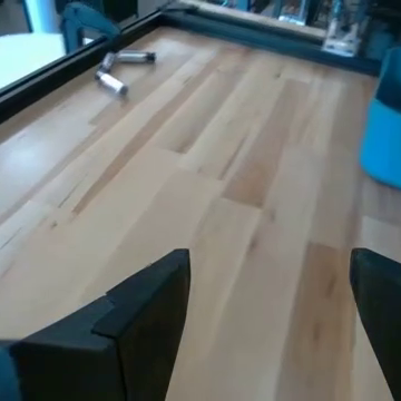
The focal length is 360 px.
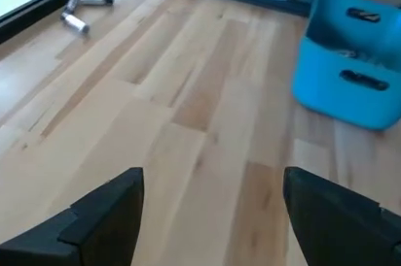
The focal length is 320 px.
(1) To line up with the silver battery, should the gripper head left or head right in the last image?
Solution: left
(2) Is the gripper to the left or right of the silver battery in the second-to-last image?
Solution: right
